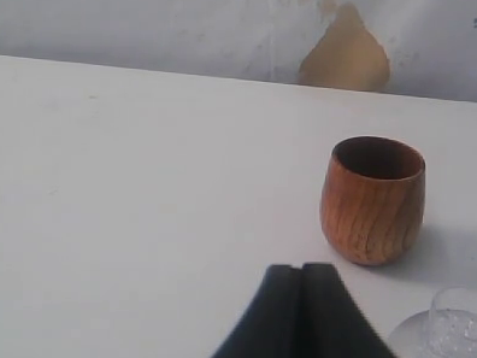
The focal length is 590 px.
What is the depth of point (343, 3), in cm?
73.1
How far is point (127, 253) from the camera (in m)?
0.430
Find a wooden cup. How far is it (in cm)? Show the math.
Position in the image: (371, 206)
Edge pixels: (365, 264), (379, 138)
Size in the image = √((379 − 365)² + (264 − 138)²) = 127 px
Real size ≈ 9.2 cm
Depth = focal length × real size ÷ size in the image = 590 × 9.2 ÷ 127 = 42.7 cm
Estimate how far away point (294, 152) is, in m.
0.588
